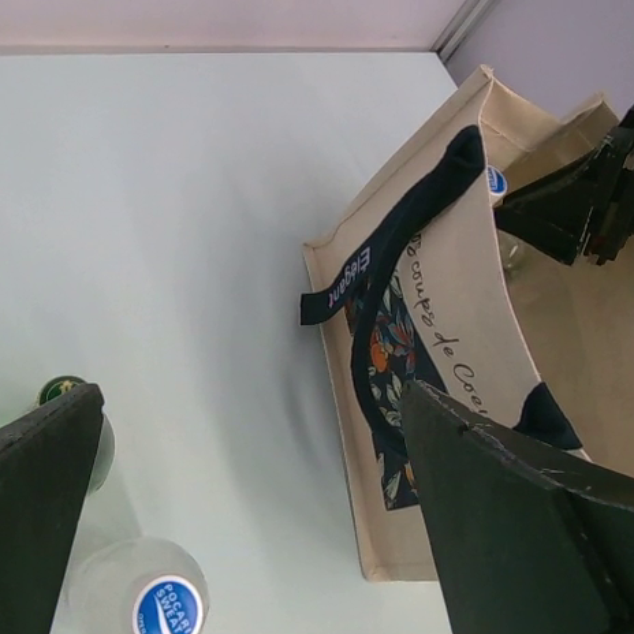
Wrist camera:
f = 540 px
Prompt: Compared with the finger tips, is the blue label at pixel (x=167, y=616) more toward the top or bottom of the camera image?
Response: The blue label at pixel (x=167, y=616) is closer to the bottom edge than the finger tips.

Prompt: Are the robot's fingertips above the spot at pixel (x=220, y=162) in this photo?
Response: No.

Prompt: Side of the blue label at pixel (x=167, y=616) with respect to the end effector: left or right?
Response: That's left.

